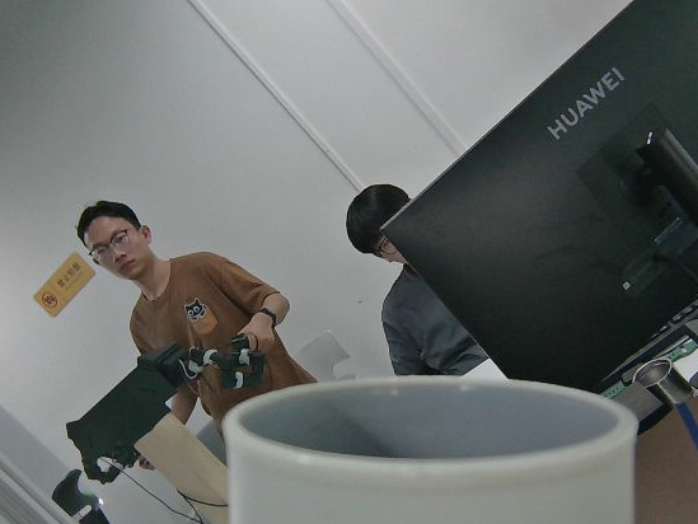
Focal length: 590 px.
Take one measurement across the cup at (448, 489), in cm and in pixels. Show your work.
Real size ≈ 7.5 cm
Opposite edges: (230, 489), (633, 489)
Size in the image = 633 − 230 = 403 px
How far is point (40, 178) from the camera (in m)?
2.799
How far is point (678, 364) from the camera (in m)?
0.852
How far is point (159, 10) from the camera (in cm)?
241.9
